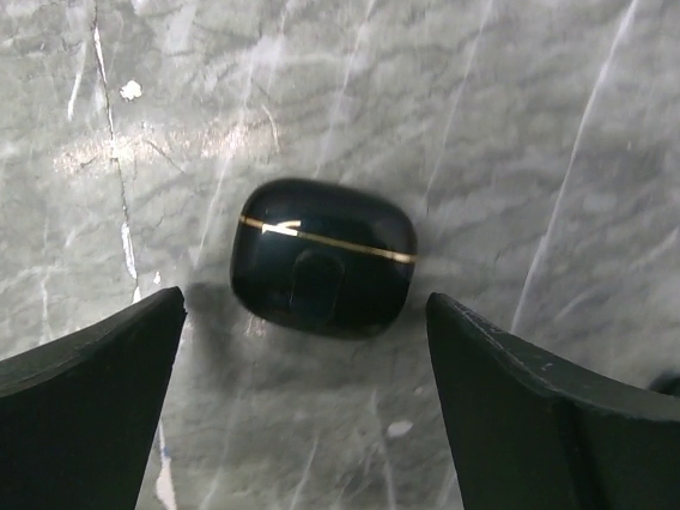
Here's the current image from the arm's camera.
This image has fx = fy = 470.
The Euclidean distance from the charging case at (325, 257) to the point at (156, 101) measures 7.5 cm.
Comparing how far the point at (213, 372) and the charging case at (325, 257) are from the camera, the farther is the point at (213, 372).
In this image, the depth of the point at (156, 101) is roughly 14.6 cm.
